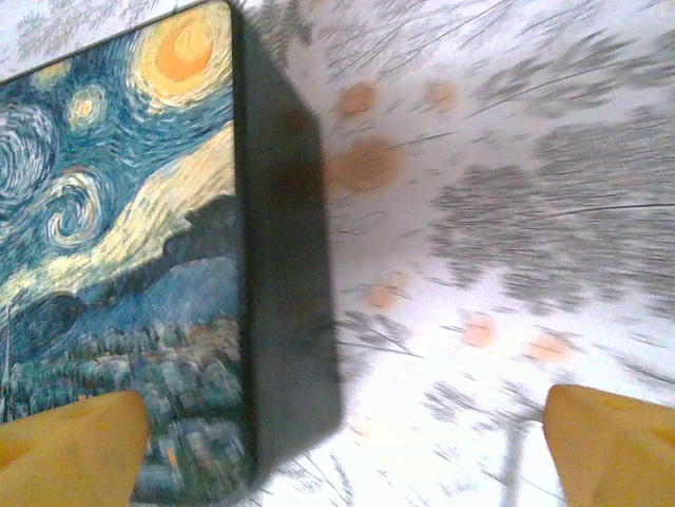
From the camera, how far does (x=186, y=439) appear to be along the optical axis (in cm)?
12.3

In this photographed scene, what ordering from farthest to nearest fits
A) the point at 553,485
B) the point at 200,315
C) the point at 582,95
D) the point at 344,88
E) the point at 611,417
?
1. the point at 344,88
2. the point at 582,95
3. the point at 553,485
4. the point at 200,315
5. the point at 611,417

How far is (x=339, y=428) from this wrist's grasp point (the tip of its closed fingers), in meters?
0.107

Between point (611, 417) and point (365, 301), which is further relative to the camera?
point (365, 301)

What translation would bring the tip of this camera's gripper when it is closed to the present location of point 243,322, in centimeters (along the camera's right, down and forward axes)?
(-3.1, -1.5, 3.1)

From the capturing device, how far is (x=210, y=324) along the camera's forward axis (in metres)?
0.127

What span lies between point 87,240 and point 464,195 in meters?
0.161

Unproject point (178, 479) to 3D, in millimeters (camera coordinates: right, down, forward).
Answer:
(-48, 67, 121)

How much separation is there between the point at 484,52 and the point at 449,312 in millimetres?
131

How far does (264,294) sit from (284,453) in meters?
0.053

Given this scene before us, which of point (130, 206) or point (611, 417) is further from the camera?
point (130, 206)

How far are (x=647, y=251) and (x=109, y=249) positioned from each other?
0.686ft

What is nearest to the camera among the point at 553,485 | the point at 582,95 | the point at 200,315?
the point at 200,315

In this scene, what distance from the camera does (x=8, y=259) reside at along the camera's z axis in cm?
16.5

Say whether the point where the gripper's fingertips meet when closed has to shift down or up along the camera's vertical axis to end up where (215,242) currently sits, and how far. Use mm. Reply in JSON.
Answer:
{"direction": "up", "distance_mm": 39}

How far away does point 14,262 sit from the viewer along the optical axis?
16.3cm

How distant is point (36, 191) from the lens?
0.548ft

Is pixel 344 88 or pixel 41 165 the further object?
pixel 344 88

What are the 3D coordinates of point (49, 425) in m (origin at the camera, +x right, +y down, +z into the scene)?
(-0.054, 0.032, 0.075)

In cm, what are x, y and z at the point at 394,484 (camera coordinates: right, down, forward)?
(2.4, 10.2, 18.0)

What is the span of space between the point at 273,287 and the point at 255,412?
0.137 feet

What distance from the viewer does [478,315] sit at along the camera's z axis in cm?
18.3

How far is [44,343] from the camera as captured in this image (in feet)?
0.490

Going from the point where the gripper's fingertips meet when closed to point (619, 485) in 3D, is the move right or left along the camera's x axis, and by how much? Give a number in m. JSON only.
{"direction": "right", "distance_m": 0.047}

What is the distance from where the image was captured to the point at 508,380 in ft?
0.570

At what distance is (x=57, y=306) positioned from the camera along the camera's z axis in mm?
151

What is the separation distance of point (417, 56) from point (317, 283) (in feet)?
0.433
